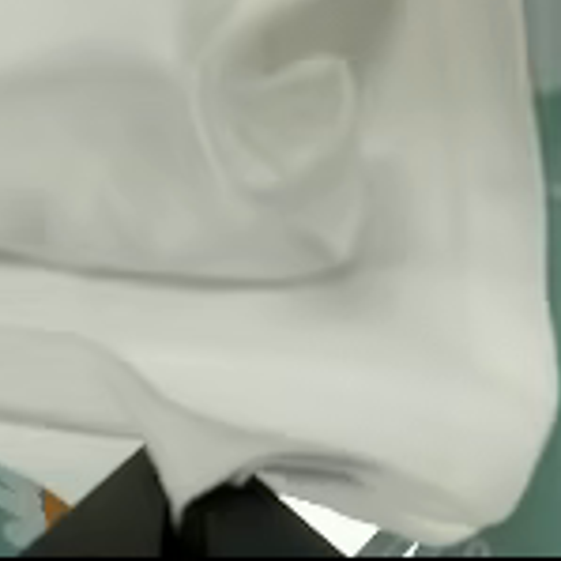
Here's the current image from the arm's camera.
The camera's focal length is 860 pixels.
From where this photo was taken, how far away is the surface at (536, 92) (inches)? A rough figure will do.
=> Around 8 inches.
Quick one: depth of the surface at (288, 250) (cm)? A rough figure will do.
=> It's 25 centimeters away.
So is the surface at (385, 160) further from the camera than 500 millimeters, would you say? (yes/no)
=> no
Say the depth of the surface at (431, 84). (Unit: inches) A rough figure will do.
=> Maybe 9 inches.
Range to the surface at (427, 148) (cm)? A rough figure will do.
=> Estimated at 22 centimeters.
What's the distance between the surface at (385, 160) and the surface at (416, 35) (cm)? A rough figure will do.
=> My estimate is 3 centimeters.
